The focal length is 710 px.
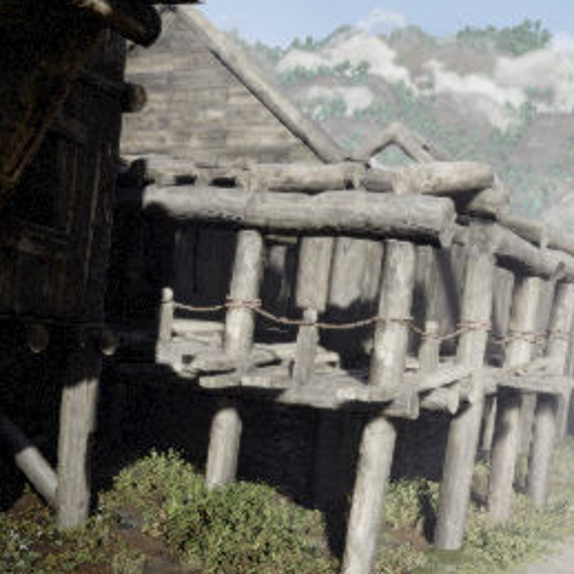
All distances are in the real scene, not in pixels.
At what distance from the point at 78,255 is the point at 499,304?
11777 mm

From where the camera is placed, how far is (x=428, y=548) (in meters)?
10.2

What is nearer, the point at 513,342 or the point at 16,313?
the point at 16,313

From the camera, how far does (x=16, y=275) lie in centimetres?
787

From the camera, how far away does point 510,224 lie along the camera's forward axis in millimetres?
12747

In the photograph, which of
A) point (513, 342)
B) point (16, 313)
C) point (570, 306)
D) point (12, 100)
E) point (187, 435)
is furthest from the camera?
point (570, 306)

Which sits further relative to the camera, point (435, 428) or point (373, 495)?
point (435, 428)

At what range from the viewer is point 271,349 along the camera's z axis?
34.9 ft

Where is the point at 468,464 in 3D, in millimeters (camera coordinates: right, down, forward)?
(2716, 2669, 10217)

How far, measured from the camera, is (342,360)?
37.1ft

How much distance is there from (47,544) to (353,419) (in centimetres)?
544

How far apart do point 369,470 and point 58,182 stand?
487cm

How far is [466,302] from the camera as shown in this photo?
34.8 feet

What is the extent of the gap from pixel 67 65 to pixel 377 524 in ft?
19.7

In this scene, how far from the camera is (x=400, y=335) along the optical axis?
8.71m

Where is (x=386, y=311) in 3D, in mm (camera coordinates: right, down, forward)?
(1226, 355, 8751)

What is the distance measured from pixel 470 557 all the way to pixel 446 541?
0.45 metres

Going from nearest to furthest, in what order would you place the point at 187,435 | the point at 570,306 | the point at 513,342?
the point at 513,342 → the point at 187,435 → the point at 570,306

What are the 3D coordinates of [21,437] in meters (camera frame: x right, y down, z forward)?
(-3.66, 2.12, 9.60)

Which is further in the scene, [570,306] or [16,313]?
[570,306]

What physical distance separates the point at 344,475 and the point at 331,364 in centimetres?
214

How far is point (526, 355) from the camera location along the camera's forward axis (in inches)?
484

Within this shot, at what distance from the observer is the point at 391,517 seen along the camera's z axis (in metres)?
11.0
